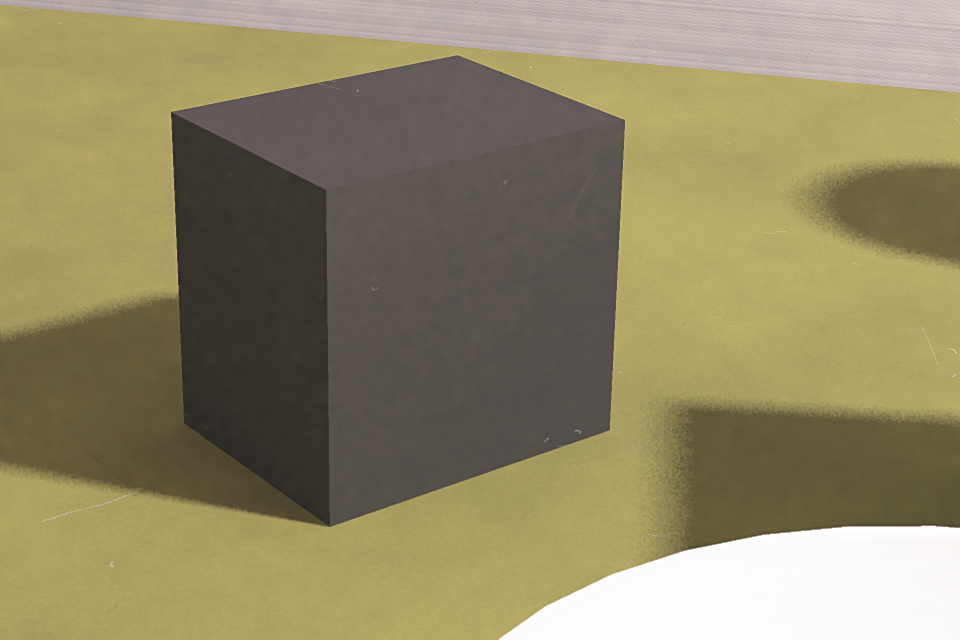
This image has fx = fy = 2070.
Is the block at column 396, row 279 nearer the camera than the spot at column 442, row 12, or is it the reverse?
block at column 396, row 279

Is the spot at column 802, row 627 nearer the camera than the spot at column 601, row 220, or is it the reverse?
spot at column 802, row 627

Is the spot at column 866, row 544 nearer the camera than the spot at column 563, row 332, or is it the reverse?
spot at column 866, row 544

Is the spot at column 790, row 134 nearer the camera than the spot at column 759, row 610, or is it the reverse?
spot at column 759, row 610

